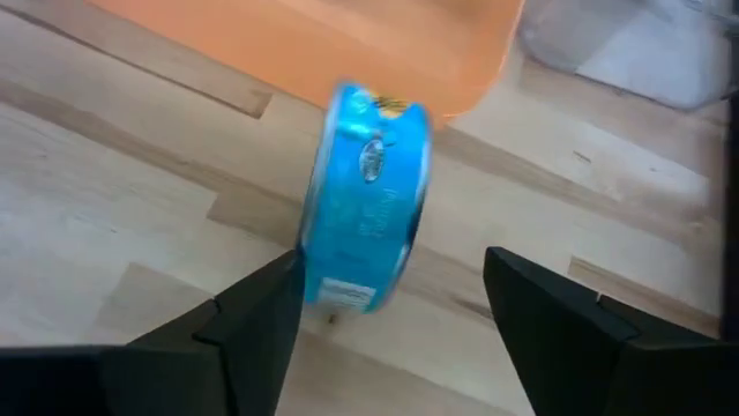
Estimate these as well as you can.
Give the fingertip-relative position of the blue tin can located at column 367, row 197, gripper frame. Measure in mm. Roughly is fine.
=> Should be 10mm left, 22mm up and 0mm back.
